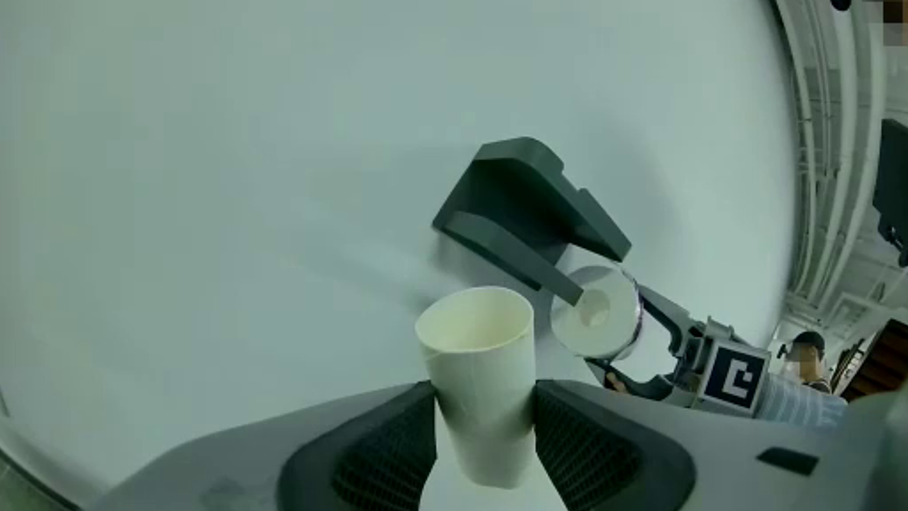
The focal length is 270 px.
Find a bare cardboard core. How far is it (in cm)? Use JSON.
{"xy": [612, 329], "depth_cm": 26.2}
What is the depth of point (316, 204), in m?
0.22
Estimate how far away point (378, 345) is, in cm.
27.8
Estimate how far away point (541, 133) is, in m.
0.29
